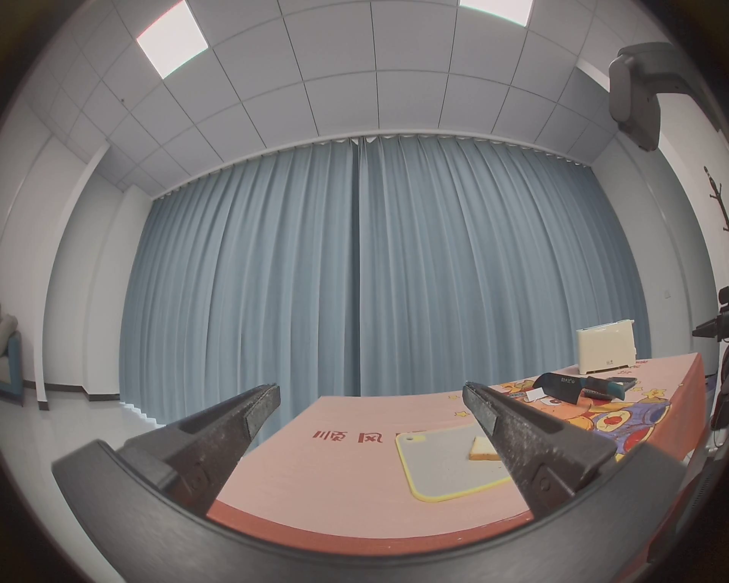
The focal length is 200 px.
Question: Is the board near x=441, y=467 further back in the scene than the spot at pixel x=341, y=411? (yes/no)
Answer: No.

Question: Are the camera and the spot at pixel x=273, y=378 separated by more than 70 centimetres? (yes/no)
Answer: Yes.

